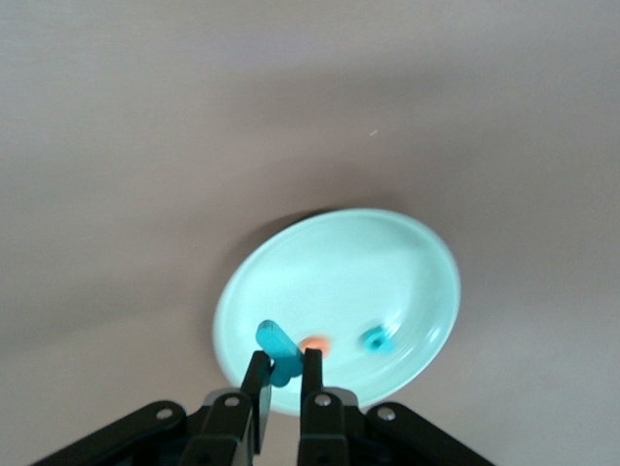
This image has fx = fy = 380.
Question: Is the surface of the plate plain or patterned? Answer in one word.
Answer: Plain

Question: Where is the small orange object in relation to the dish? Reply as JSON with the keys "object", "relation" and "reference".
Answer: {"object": "orange object", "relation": "on", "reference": "dish"}

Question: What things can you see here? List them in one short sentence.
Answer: I can see a black gripper, a pale turquoise plate, two blue pieces and a small orange piece on a greyish surface.

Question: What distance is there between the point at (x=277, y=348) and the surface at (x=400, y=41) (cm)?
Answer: 20.7 cm

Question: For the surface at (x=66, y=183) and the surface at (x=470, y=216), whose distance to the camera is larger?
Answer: the surface at (x=470, y=216)

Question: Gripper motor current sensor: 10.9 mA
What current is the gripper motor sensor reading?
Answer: It reads 10.9 mA.

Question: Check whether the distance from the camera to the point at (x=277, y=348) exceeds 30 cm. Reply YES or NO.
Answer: NO

